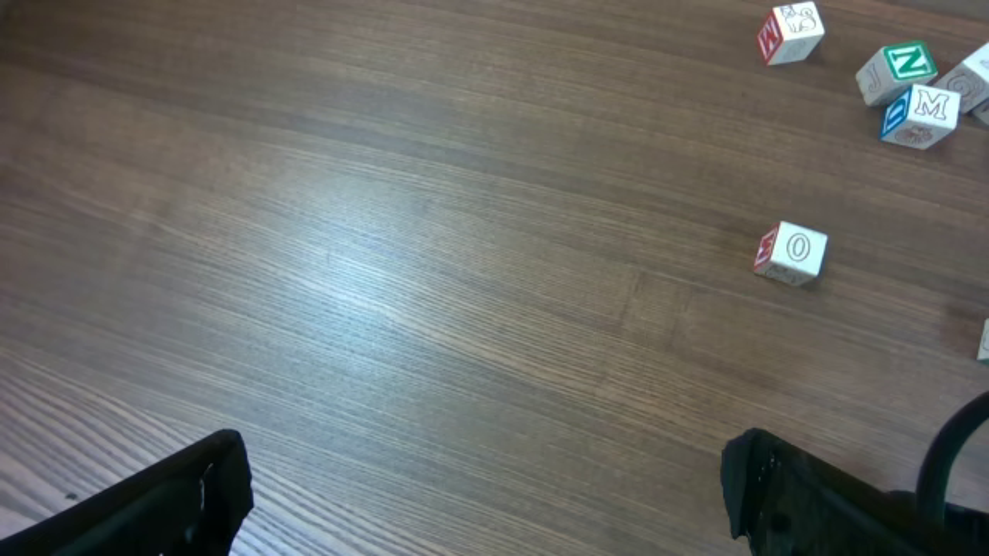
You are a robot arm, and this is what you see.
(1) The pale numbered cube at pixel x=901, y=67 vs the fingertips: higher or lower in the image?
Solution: Higher
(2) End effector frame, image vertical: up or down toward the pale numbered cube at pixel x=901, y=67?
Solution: Up
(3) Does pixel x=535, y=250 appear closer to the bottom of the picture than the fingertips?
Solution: No
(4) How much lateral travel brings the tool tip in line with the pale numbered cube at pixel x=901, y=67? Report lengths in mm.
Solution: Right: 290 mm
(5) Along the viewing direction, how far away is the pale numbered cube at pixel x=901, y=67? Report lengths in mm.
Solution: Approx. 353 mm
